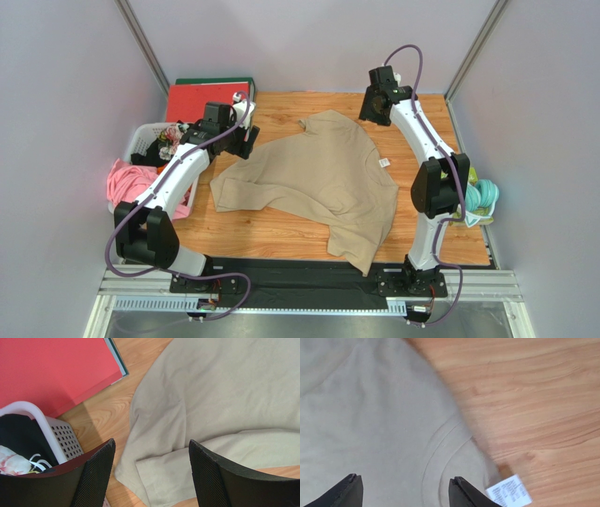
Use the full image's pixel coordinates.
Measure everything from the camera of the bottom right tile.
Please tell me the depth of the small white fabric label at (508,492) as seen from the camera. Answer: Approx. 12.2 in.
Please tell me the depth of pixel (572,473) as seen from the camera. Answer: Approx. 12.3 in.
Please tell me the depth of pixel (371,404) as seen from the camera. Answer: Approx. 11.6 in.
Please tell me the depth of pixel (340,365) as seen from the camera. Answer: Approx. 11.3 in.
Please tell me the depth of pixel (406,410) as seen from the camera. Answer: Approx. 11.7 in.
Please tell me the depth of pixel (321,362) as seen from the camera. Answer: Approx. 11.3 in.
